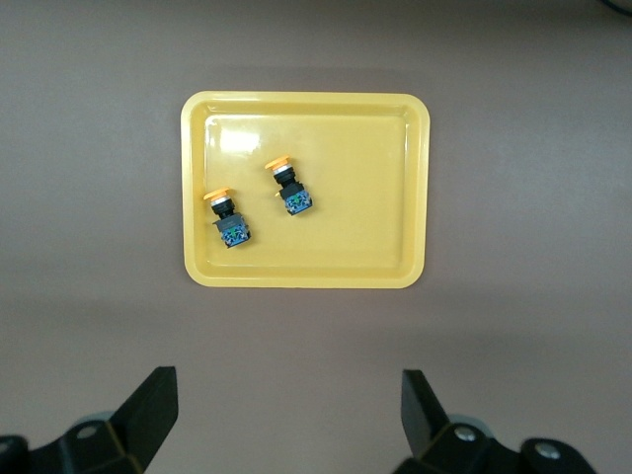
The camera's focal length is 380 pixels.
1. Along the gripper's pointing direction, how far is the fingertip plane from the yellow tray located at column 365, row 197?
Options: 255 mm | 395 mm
395 mm
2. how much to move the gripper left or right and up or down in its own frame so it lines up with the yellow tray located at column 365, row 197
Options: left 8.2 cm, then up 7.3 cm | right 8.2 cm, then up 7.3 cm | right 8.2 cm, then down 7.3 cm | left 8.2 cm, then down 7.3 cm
right 8.2 cm, then up 7.3 cm
